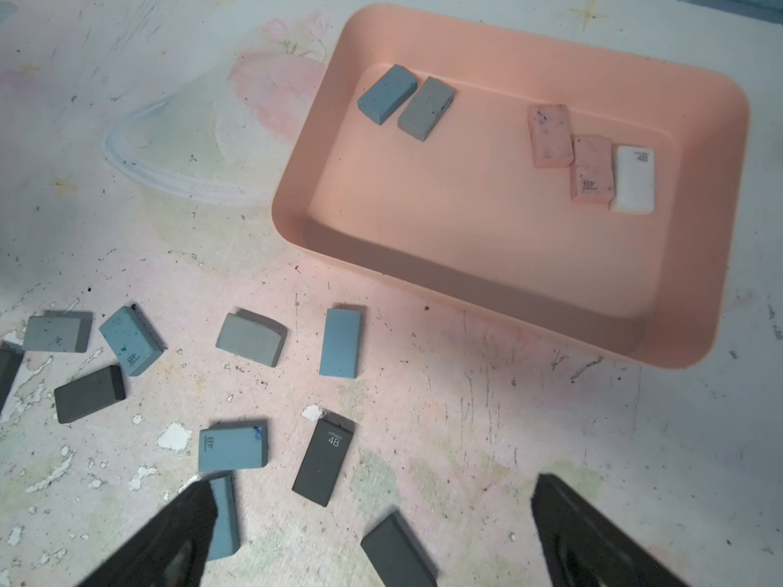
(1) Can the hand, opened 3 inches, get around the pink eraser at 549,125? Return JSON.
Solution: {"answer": true}
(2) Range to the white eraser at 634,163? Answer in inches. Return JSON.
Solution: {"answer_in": 9.5}
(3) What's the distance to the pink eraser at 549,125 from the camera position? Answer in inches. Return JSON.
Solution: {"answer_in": 9.9}
